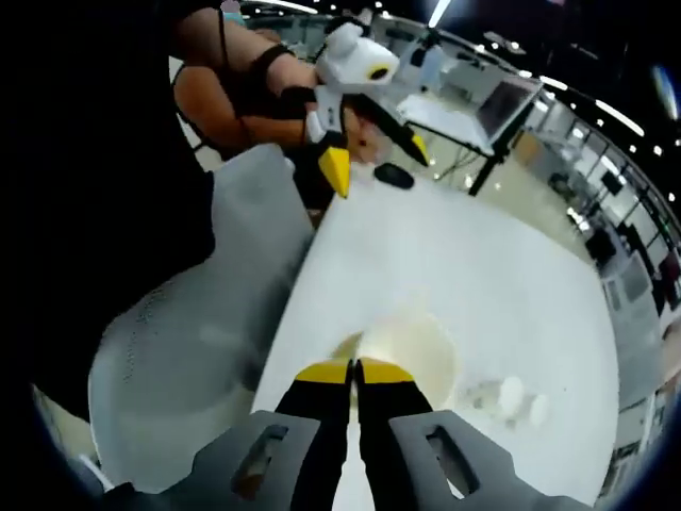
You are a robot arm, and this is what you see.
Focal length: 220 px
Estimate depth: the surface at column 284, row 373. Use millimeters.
Measured from the camera, the surface at column 284, row 373 is 239 mm away.
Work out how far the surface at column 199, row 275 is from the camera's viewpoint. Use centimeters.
Seen from the camera, the surface at column 199, row 275 lies at a depth of 19.3 cm.
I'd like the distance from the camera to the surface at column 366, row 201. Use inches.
Seen from the camera, the surface at column 366, row 201 lies at a depth of 17.5 in.
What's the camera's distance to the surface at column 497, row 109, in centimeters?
The camera sees the surface at column 497, row 109 at a depth of 41.2 cm.
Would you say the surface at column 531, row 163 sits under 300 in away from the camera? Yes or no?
yes
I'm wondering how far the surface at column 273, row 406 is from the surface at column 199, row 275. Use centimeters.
The surface at column 199, row 275 and the surface at column 273, row 406 are 16.9 cm apart.
